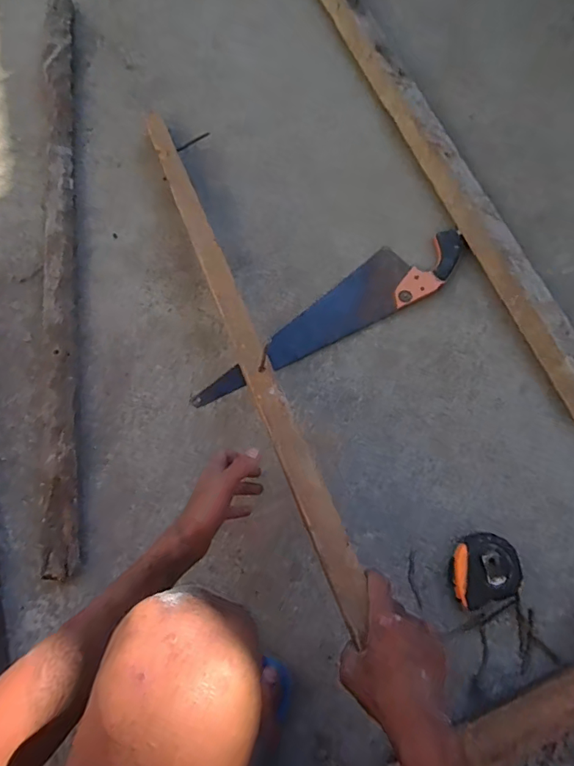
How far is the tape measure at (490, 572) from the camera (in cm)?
58.5
